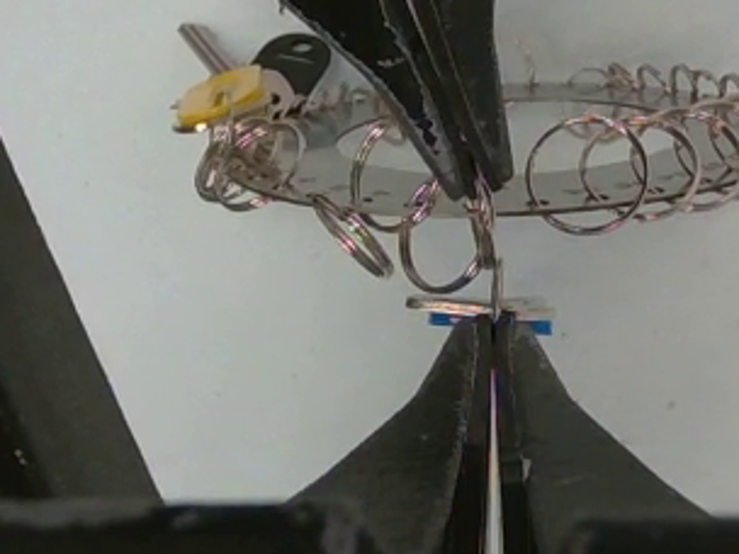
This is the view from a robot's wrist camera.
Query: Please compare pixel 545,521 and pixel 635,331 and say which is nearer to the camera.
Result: Pixel 545,521.
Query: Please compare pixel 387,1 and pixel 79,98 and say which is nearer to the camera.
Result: Pixel 387,1.
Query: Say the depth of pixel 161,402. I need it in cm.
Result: 30.3 centimetres.
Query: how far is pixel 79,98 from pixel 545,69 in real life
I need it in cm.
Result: 14.5 centimetres.
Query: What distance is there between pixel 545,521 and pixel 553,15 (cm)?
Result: 25.3 centimetres.
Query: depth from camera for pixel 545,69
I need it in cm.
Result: 29.9 centimetres.
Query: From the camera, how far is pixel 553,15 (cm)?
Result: 30.0 centimetres.
